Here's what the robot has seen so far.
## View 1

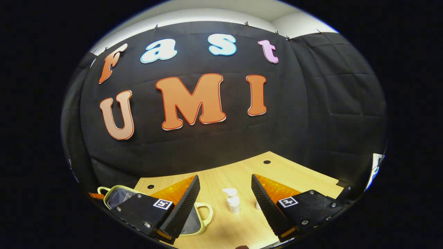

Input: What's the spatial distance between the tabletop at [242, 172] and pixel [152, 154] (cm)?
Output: 58.3
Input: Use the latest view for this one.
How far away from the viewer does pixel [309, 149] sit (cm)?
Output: 81.9
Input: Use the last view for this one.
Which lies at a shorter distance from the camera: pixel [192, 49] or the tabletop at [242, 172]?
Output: pixel [192, 49]
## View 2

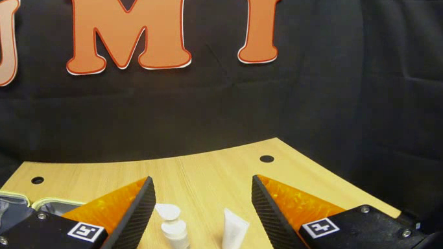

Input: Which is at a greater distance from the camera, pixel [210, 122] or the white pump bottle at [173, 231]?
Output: pixel [210, 122]
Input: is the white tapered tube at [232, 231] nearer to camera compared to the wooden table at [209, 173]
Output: yes
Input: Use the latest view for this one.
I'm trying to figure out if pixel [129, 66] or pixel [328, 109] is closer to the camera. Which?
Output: pixel [129, 66]
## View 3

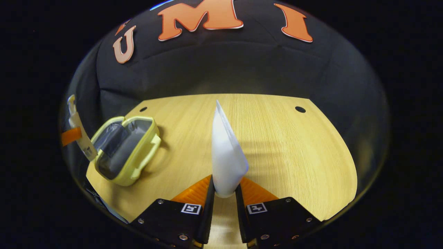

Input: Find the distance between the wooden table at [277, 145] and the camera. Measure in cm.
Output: 29.2
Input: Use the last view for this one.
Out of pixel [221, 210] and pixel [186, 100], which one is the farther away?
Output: pixel [186, 100]
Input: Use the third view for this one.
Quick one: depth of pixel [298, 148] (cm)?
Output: 27.1
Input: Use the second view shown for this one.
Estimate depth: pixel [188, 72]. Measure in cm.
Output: 58.4
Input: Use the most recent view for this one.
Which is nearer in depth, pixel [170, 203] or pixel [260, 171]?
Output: pixel [170, 203]
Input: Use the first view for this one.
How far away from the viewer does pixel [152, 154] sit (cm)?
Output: 55.9
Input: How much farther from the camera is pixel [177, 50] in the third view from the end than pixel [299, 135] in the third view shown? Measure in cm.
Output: 11.8
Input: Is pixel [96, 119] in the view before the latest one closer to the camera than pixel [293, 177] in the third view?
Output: no
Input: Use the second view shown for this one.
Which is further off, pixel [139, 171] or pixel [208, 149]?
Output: pixel [208, 149]
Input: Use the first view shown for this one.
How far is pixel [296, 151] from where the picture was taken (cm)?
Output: 88.8
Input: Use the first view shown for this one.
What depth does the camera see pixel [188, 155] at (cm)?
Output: 64.3
